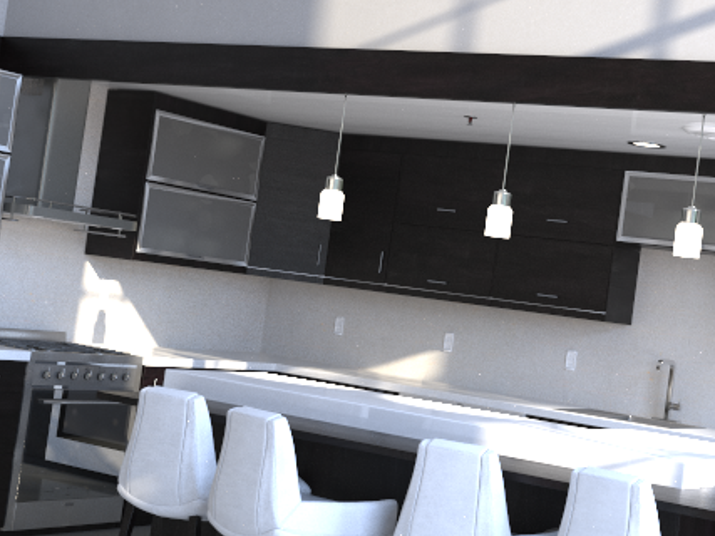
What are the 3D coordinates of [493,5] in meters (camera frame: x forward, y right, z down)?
(6.04, 0.55, -1.07)

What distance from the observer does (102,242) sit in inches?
325

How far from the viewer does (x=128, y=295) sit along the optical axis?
28.3 feet

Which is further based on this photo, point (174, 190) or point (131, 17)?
point (174, 190)

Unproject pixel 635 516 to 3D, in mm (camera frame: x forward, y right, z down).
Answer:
(4270, 807, 726)

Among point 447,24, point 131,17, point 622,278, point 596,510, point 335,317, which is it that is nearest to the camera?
point 596,510

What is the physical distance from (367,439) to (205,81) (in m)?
2.36

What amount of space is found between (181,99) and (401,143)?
1281 millimetres

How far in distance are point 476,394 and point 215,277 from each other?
197 centimetres

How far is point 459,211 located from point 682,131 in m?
1.99

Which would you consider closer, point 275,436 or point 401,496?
point 275,436

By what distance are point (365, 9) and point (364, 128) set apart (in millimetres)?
2135

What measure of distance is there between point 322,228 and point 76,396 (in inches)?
80.5

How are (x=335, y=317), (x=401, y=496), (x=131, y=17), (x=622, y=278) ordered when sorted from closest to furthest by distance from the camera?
(x=401, y=496) → (x=131, y=17) → (x=622, y=278) → (x=335, y=317)

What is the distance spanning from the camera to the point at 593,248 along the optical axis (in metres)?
7.89

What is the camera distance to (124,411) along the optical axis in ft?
25.4

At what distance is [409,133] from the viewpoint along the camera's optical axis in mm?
8444

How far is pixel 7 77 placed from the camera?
24.1 feet

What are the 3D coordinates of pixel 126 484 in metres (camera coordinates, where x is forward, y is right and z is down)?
(5.44, -0.81, 0.77)

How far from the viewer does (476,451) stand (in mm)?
4626

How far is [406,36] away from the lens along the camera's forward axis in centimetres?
628

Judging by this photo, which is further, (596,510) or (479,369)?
(479,369)

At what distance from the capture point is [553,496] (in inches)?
198
